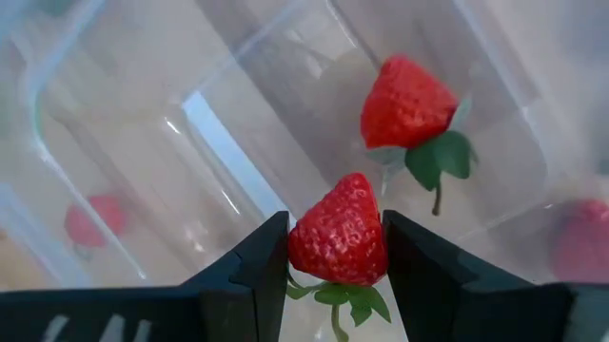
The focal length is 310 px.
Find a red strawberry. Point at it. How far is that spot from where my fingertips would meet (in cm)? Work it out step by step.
Where the fingertips would meet: at (339, 224), depth ≈ 10.9 cm
Red strawberry: at (337, 245), depth ≈ 8.7 cm
Ahead = object depth − fingertip depth = 8.7 − 10.9 = -2.2 cm
Right of the fingertips ≈ -0.3 cm
Down from the fingertips ≈ 0.2 cm
Distance = √(ahead² + right² + down²) = √((-2.2)² + (-0.3)² + 0.2²) = 2.2 cm
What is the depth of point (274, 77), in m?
0.130
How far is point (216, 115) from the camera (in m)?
0.139
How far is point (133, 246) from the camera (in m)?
0.171
